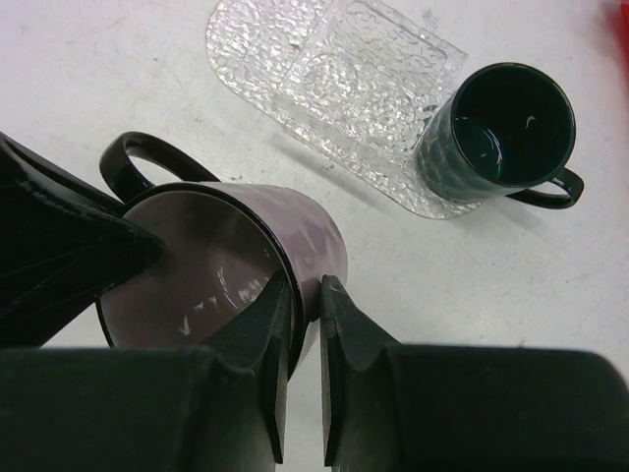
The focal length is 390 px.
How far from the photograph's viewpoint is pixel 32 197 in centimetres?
9.9

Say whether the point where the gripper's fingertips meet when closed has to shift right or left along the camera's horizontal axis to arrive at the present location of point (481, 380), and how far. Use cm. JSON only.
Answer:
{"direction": "right", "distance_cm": 1.7}

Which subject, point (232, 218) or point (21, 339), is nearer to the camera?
point (21, 339)

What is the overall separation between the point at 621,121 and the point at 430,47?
234mm

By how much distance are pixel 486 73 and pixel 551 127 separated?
6.4 centimetres

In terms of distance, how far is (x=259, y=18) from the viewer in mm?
343

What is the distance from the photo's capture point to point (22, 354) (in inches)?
1.31

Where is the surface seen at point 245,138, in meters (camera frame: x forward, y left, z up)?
(0.333, 0.058, 0.083)

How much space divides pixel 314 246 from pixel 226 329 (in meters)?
0.07

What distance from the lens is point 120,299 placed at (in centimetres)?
15.6

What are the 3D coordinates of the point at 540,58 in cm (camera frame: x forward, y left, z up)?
(36.4, -21.6, 16.7)

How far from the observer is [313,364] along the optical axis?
12.59 inches

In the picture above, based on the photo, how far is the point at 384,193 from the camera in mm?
337

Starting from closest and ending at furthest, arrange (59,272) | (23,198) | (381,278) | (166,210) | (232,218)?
(23,198)
(59,272)
(166,210)
(232,218)
(381,278)

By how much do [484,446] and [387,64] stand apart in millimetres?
350

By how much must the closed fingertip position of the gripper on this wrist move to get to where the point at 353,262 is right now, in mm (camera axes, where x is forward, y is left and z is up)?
(181, -38, -5)

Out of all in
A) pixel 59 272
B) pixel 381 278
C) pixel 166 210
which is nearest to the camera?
pixel 59 272

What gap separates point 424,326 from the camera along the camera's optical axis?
33.0 centimetres

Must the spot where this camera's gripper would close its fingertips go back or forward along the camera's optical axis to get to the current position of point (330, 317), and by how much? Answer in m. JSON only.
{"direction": "back", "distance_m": 0.050}

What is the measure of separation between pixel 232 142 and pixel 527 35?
0.974ft

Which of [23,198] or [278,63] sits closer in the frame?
[23,198]

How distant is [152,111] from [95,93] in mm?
50

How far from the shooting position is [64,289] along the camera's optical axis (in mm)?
125

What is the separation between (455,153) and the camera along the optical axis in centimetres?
26.1

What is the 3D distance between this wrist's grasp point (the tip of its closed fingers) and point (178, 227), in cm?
6.3

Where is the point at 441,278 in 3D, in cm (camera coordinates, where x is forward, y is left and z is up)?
(33.6, -11.2, -3.8)
